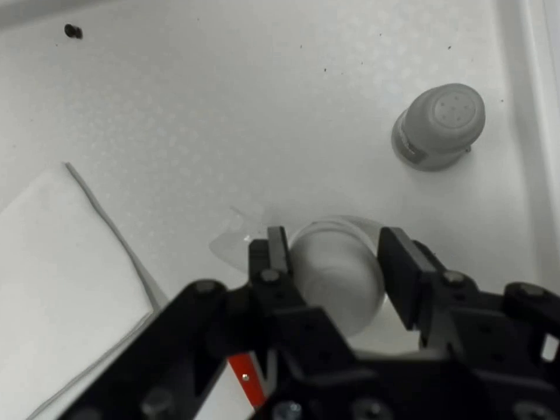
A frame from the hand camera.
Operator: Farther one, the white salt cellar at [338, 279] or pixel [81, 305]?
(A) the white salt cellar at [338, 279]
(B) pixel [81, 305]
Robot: B
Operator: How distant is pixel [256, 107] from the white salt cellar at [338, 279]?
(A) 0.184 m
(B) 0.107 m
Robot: A
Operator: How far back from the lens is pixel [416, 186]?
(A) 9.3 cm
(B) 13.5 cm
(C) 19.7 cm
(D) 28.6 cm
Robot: D
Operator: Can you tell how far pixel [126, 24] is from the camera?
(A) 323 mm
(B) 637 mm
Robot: A
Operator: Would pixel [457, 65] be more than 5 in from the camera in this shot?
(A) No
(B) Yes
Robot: B
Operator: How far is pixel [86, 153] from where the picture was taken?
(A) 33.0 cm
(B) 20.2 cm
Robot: A
